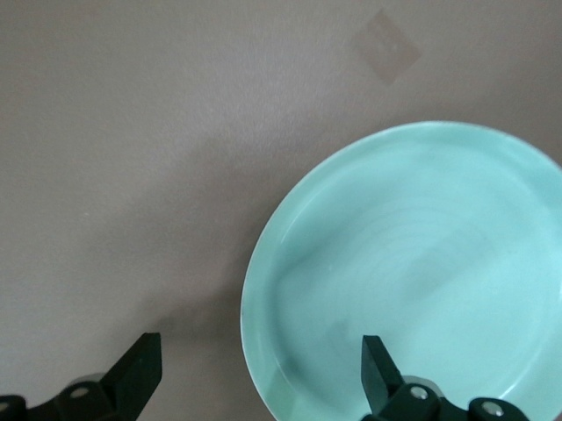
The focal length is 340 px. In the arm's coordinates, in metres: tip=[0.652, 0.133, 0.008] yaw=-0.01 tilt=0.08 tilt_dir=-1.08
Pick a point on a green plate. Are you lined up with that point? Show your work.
Green plate: pixel (418, 240)
Where the gripper would land: (262, 332)
Gap right in the image ≈ 0.082 m
Gap up in the image ≈ 0.045 m
Image right, in the arm's axes = (cos(yaw), sin(yaw)) = (cos(-0.01), sin(-0.01)) = (1.000, -0.010)
Image up, in the arm's axes = (-sin(yaw), cos(yaw)) = (0.010, 1.000)
Move = gap right × image right + gap up × image up = 0.082 × (1.000, -0.010) + 0.045 × (0.010, 1.000) = (0.082, 0.044) m
Goal = tip + move = (0.652, 0.133) + (0.082, 0.044) = (0.734, 0.177) m
Length of the move = √(0.082² + 0.044²) = 0.093 m
Lined up (within 0.02 m)? 0.093 ≥ 0.02, so no
